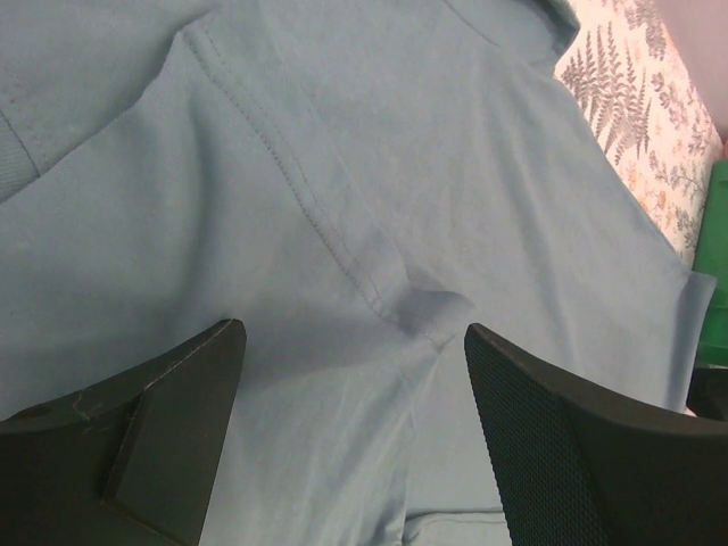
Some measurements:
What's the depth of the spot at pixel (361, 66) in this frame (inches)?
7.4 inches

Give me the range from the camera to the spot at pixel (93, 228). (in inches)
5.1 inches

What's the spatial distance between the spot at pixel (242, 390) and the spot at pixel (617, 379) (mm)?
344 millimetres

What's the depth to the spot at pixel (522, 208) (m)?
0.270 metres

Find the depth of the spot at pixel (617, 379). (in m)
0.377 metres

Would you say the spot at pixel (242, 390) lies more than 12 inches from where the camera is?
nope

